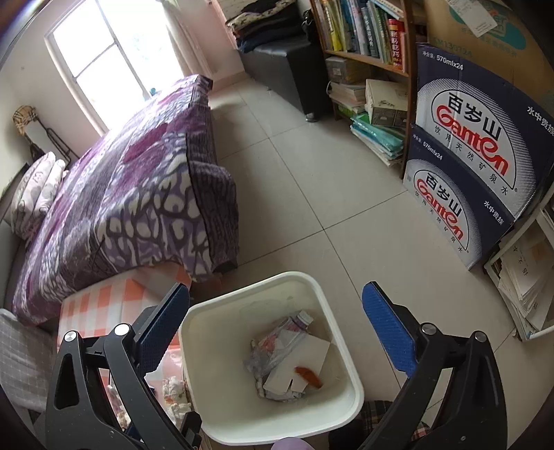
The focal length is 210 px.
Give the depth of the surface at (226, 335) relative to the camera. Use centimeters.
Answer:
Seen from the camera, the surface at (226, 335) lies at a depth of 36.3 cm.
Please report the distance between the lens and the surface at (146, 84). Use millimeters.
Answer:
The surface at (146, 84) is at a depth of 1593 mm.
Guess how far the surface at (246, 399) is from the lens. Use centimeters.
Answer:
The distance between the lens and the surface at (246, 399) is 31.3 cm.
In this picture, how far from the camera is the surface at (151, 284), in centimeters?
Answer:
From the viewpoint of this photo, the surface at (151, 284) is 40.0 cm away.
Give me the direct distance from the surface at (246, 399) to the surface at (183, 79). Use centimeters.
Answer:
The distance from the surface at (246, 399) to the surface at (183, 79) is 176.9 cm.
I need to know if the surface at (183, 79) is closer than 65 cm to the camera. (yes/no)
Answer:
no
